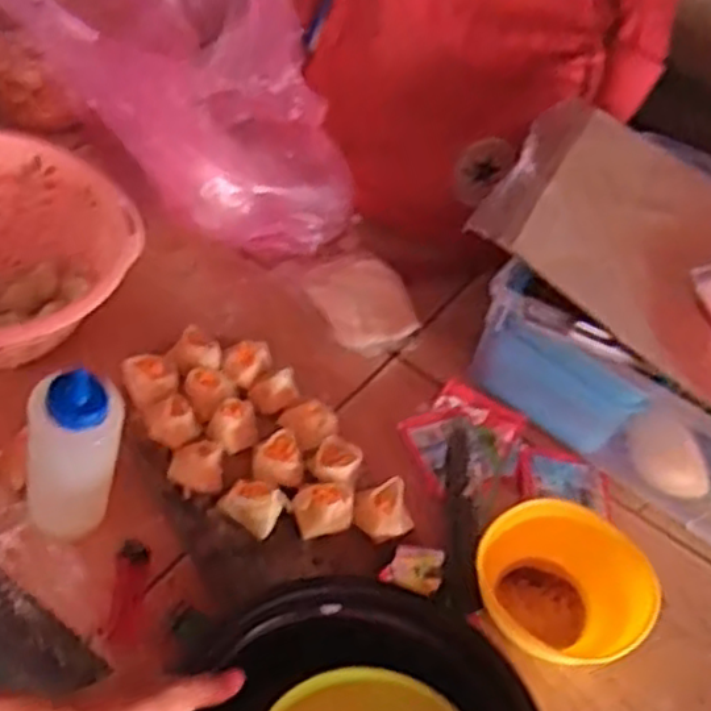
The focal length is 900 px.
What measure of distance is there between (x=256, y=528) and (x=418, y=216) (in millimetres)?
411

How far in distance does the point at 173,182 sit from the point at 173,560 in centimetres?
34.6

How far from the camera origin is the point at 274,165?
0.853 meters

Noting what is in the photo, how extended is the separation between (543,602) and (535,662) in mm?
51

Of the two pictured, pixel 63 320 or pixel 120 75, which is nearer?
pixel 63 320

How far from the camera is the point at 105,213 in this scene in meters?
0.799

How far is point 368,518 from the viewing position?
2.273 ft

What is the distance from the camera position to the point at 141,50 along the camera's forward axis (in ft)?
2.782

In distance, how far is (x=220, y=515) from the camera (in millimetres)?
678

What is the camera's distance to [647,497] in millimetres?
800

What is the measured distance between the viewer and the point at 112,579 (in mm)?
637

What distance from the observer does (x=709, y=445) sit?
733mm

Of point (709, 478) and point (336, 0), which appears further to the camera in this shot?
point (336, 0)

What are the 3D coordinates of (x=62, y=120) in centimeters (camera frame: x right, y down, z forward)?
(-29.8, -23.4, 93.4)

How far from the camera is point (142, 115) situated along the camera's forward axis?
2.747 feet

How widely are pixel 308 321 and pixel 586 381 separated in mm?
251

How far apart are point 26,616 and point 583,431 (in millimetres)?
494

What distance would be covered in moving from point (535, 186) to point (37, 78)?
0.487 metres

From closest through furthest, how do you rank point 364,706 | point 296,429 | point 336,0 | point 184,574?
point 364,706, point 184,574, point 296,429, point 336,0

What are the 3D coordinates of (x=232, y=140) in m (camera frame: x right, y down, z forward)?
(-0.114, -0.189, 0.846)

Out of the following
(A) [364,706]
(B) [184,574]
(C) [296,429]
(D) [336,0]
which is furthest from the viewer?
(D) [336,0]

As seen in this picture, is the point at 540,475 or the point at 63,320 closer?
the point at 63,320

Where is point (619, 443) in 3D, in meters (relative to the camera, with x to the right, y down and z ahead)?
(0.223, 0.079, 0.797)
